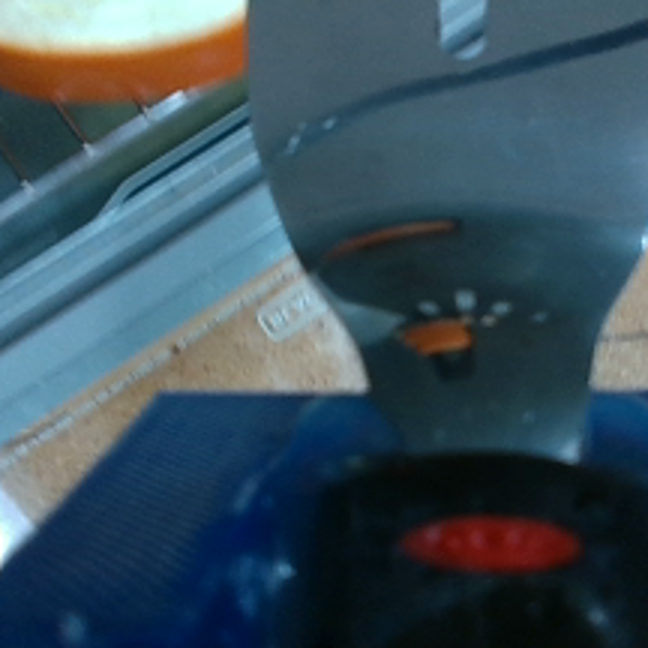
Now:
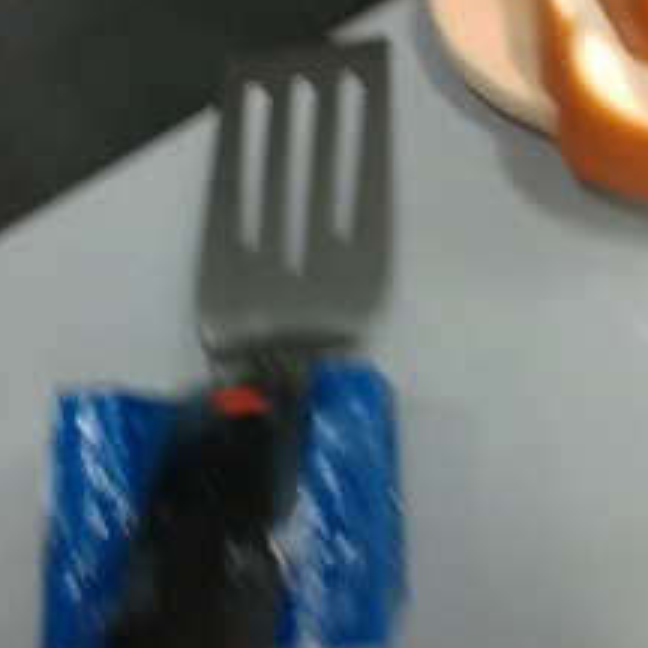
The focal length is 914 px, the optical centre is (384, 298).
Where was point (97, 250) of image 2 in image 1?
out of view
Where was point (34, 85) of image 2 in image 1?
out of view
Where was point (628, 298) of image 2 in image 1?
out of view
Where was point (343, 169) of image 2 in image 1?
out of view
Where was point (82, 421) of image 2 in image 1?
out of view
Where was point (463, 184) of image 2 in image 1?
out of view
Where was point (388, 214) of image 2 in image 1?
out of view
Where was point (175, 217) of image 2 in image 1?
out of view
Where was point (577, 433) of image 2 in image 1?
out of view
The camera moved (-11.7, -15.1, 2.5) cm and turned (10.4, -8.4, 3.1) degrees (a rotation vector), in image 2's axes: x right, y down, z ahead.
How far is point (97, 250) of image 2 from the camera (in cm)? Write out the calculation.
Match in image 1: out of view, so can't triangulate
Depth ~ 21.2 cm
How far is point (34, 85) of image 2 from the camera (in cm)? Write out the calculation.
Match in image 1: out of view, so can't triangulate
Depth ~ 39.5 cm
